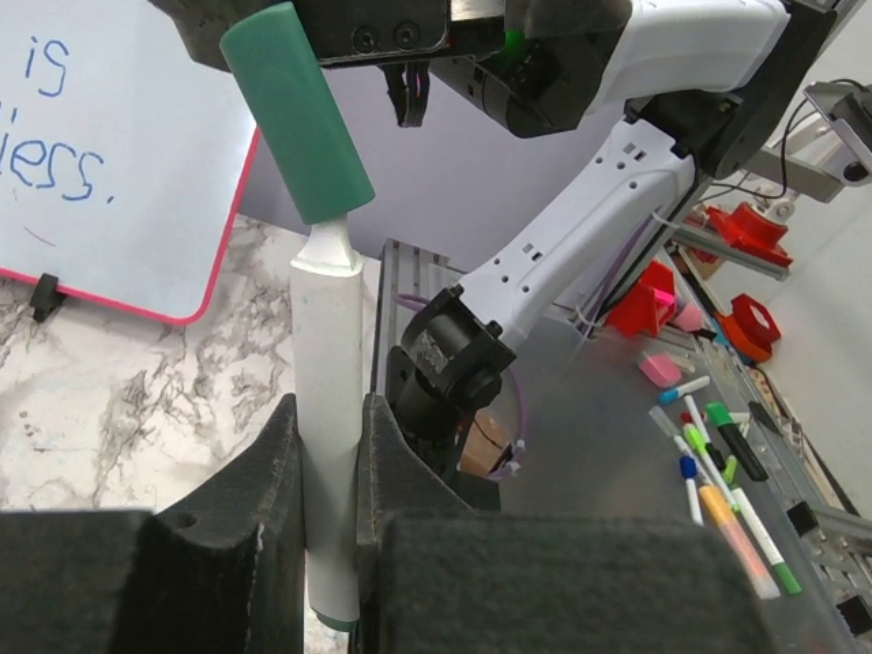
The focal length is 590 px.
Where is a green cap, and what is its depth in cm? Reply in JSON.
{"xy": [266, 48], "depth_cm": 8.3}
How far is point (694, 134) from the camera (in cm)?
42.0
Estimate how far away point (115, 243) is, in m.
0.521
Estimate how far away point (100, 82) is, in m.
0.517
